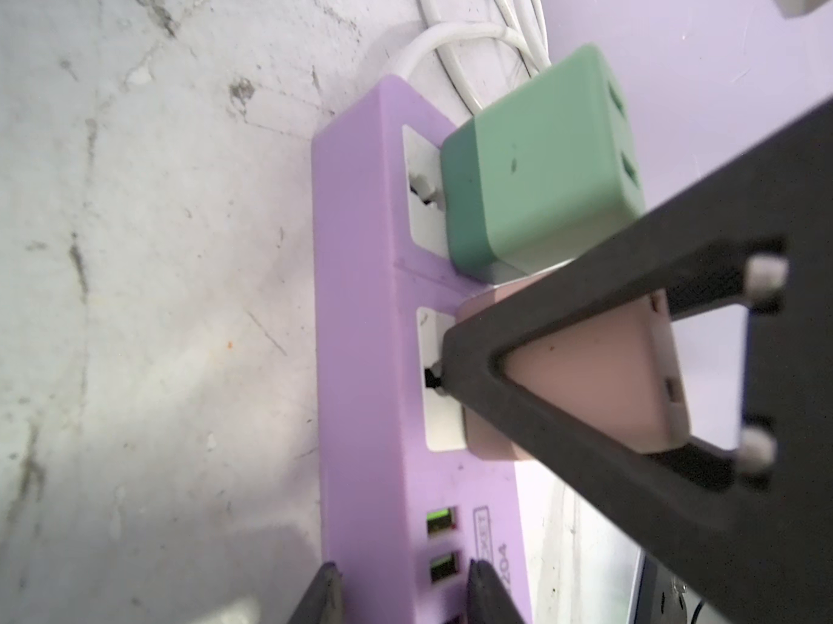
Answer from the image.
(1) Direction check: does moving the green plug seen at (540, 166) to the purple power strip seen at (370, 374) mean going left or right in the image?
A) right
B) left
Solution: B
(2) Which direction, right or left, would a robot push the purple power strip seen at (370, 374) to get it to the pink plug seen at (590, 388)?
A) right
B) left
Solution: A
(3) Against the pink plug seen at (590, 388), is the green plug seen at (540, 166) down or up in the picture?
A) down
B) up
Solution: B
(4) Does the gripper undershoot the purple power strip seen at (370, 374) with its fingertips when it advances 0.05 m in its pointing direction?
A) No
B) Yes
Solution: A
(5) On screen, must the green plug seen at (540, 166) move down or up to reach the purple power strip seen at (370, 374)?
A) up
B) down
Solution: B
